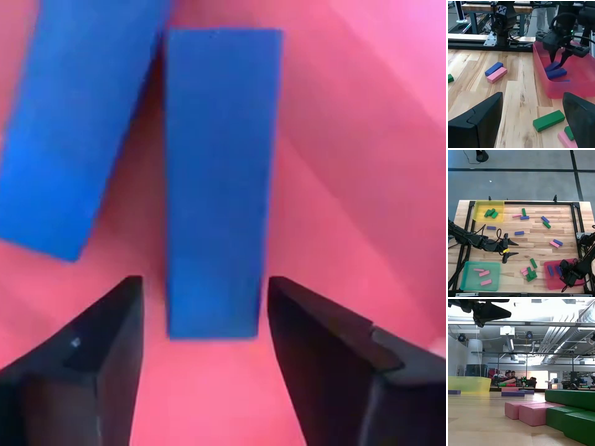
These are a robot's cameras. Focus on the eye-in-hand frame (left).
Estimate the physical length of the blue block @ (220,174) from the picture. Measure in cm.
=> About 7.4 centimeters.
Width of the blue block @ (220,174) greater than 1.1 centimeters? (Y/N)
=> Y.
